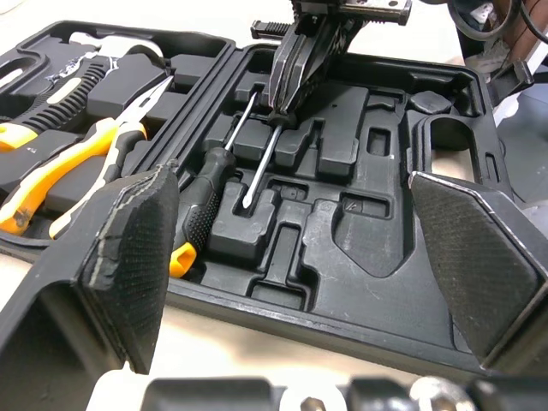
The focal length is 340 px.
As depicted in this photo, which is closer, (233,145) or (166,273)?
(166,273)

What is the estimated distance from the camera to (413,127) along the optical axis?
219mm

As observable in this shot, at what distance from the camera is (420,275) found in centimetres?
15.2

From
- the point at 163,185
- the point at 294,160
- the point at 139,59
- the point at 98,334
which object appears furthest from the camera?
the point at 139,59

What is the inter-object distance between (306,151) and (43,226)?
0.160m

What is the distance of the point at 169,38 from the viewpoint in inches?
11.84

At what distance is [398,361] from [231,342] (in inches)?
2.95

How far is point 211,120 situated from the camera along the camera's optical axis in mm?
223

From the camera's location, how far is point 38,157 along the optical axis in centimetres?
19.9

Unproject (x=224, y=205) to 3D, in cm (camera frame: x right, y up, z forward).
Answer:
(-2.6, 0.0, 18.1)

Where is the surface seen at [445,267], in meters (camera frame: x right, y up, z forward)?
(0.044, -0.016, 0.085)

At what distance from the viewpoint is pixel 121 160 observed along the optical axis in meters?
0.199

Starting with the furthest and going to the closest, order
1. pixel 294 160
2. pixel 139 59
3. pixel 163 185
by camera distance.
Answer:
pixel 139 59, pixel 294 160, pixel 163 185

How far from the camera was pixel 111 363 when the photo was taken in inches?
2.61

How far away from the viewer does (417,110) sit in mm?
239

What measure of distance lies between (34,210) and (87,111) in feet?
0.297

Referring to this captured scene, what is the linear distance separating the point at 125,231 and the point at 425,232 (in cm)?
7.9

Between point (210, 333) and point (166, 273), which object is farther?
point (210, 333)

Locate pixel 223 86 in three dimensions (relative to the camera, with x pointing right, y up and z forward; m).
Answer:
(-0.036, 0.086, 0.244)

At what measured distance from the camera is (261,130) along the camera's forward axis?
0.722 feet

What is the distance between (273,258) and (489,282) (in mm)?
117

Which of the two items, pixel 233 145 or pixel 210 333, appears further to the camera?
pixel 233 145

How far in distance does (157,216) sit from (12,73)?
28.7cm
